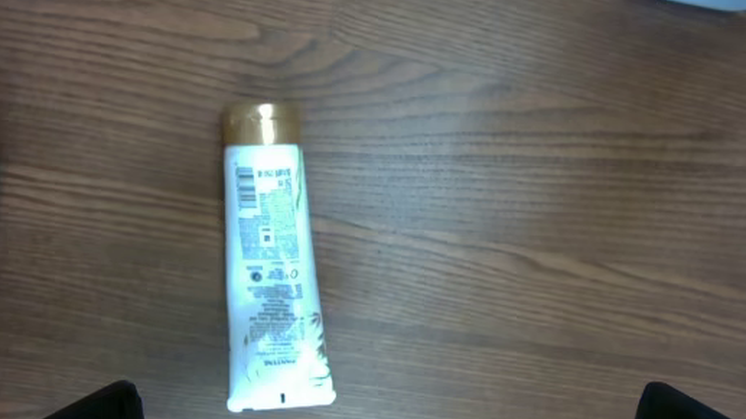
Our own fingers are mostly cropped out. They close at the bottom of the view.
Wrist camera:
How far must the fingertips go to be at the barcode at (244, 171)?
Answer: 22.6 cm
What's the spacing between the jaw tips and the white tube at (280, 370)?
Answer: 24.6 cm
